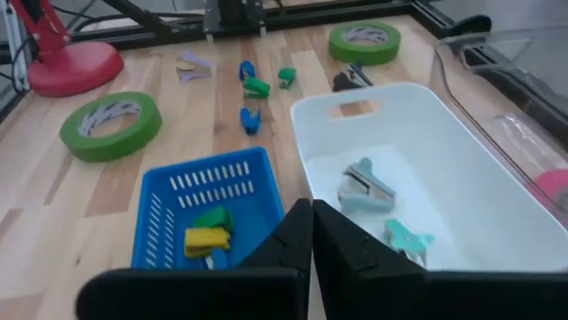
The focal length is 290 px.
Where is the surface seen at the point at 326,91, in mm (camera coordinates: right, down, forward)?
(60, -105, 426)

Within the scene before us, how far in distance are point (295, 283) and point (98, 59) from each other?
58.9 cm

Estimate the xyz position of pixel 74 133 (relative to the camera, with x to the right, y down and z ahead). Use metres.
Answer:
(-0.263, -0.035, 0.355)

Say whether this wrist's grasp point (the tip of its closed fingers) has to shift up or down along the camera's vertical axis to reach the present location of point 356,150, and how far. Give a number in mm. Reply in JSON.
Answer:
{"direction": "up", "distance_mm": 32}

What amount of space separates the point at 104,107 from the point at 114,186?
143mm

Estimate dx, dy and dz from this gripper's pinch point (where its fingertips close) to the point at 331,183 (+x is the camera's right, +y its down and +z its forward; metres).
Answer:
(0.038, 0.004, 0.195)

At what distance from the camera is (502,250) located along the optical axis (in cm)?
21.8

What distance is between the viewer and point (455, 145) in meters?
0.25

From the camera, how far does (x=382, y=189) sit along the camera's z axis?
274 mm

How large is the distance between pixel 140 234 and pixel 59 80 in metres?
0.39

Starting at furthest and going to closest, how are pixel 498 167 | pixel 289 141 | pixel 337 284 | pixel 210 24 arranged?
1. pixel 210 24
2. pixel 289 141
3. pixel 498 167
4. pixel 337 284

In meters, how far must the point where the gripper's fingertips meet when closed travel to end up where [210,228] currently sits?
0.17

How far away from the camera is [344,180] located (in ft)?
0.93

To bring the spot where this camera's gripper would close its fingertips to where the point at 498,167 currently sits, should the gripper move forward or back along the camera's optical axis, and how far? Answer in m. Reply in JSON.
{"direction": "forward", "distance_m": 0.101}

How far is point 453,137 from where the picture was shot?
0.25m

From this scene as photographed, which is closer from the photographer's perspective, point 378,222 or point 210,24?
point 378,222

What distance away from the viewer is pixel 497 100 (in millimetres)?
385

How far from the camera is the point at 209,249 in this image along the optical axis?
0.25 m

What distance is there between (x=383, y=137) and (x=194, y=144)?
23.0 centimetres

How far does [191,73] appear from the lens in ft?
1.55

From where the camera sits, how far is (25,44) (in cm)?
47.6

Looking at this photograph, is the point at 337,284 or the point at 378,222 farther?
the point at 378,222

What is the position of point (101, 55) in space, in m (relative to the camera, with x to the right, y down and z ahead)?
(-0.320, -0.185, 0.496)

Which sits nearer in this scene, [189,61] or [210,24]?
[189,61]

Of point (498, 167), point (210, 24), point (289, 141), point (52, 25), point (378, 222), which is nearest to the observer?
point (498, 167)

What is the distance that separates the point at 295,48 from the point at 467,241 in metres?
0.42

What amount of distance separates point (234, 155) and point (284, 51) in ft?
1.05
